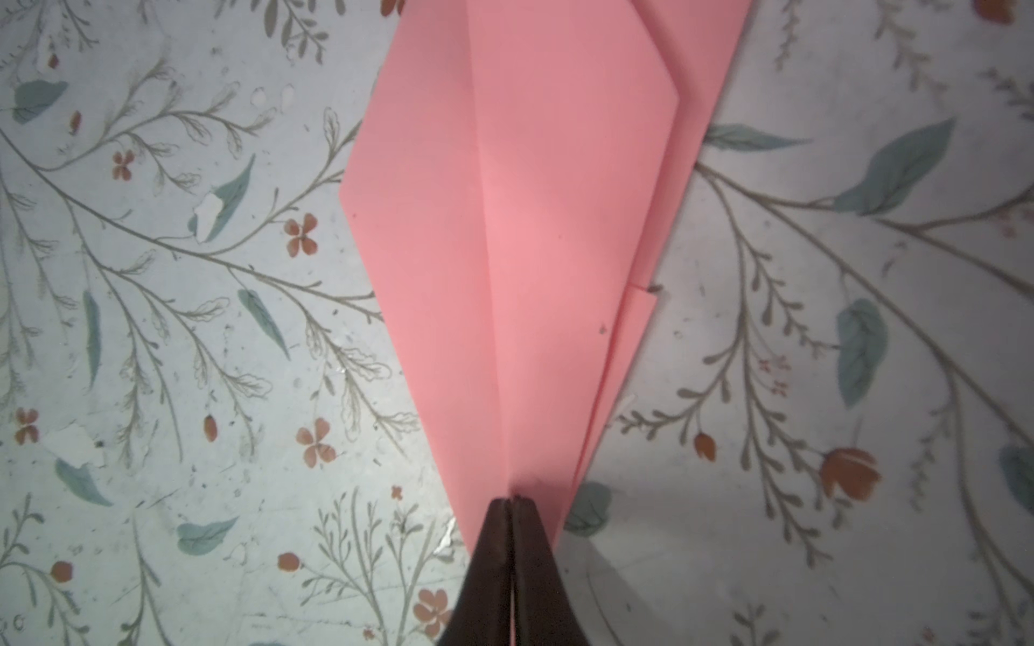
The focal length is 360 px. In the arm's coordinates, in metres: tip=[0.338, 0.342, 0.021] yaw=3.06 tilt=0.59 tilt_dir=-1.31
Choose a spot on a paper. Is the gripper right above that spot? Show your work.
Paper: pixel (533, 128)
Spot straight below the gripper: (514, 513)
Offset right in the picture ≈ 0.007 m
Offset up in the picture ≈ 0.098 m
Picture right, in the arm's axes = (cos(yaw), sin(yaw)) = (cos(3.06), sin(3.06)) = (-0.997, 0.082)
Picture up, in the arm's axes = (-sin(yaw), cos(yaw)) = (-0.082, -0.997)
Move = offset right * picture right + offset up * picture up = 0.007 * (-0.997, 0.082) + 0.098 * (-0.082, -0.997) = (-0.015, -0.097) m
Goal = tip + move = (0.338, 0.342) + (-0.015, -0.097) = (0.323, 0.245) m
Length of the move = sqrt((-0.015)^2 + (-0.097)^2) = 0.098 m
Lined up (within 0.02 m)? 0.098 >= 0.02, so no
